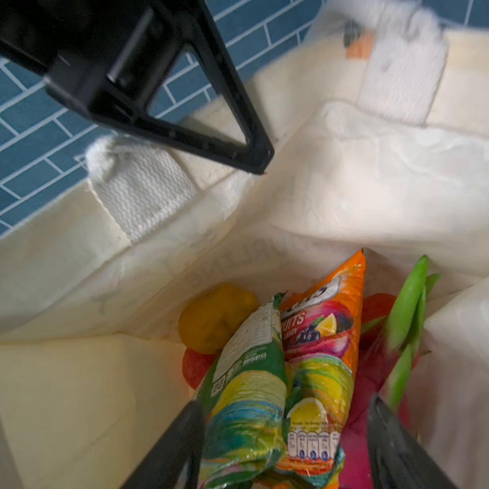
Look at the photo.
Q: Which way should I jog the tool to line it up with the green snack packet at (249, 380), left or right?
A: The green snack packet at (249, 380) lies to the gripper's left.
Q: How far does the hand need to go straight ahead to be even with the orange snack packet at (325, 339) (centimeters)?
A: The forward offset of the orange snack packet at (325, 339) from the gripper's fingertips along the gripper's axis is 7.8 centimetres.
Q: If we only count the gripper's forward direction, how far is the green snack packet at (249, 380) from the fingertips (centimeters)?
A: Looking down the gripper's axis, the fingertips are behind the green snack packet at (249, 380) by 5.5 centimetres.
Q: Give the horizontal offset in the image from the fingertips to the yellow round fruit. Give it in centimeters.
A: The lateral offset of the yellow round fruit from the gripper fingertips is 5.5 centimetres left.
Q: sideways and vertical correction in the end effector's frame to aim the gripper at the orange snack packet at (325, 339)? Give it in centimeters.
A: Aligning the claw with the orange snack packet at (325, 339) in gripper coordinates takes 3.3 centimetres right and 4.2 centimetres down.
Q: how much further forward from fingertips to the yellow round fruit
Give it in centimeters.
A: Measured along the approach axis, the fingertips are short of the yellow round fruit by 14.4 centimetres.
